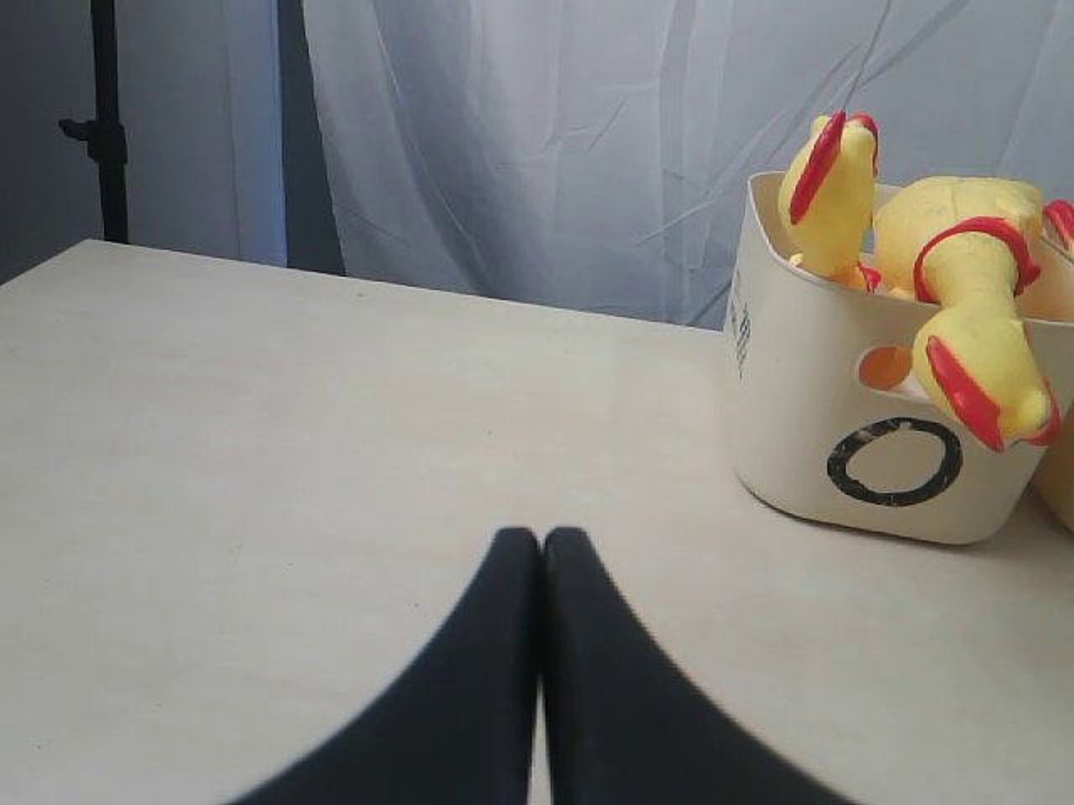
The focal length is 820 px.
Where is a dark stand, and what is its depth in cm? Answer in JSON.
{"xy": [103, 135], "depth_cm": 76.3}
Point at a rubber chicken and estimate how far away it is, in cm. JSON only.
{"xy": [829, 183], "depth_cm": 33.3}
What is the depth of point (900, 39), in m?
0.70
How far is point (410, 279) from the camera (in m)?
0.95
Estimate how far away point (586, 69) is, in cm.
76.3
